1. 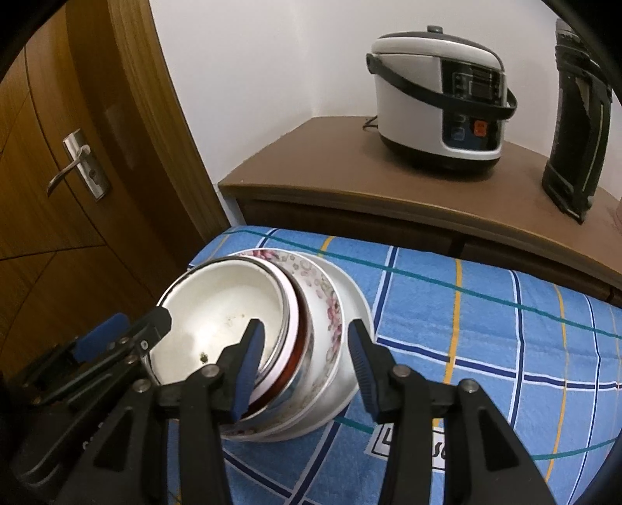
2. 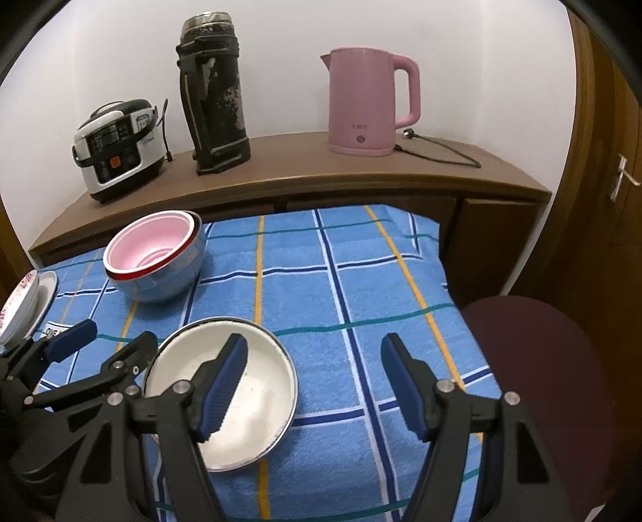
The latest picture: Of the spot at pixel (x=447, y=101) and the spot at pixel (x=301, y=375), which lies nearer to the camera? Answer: The spot at pixel (x=301, y=375).
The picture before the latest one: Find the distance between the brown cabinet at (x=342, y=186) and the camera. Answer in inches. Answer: 11 in.
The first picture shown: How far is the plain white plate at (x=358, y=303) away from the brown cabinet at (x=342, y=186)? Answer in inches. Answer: 6 in.
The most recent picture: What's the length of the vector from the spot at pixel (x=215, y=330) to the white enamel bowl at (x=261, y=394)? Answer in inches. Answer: 2 in.
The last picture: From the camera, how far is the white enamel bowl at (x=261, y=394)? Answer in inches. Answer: 6 in.
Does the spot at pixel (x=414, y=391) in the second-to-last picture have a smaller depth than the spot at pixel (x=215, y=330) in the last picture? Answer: Yes.
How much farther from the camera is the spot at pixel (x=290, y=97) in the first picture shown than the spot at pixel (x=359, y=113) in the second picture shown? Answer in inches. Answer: 3 in.
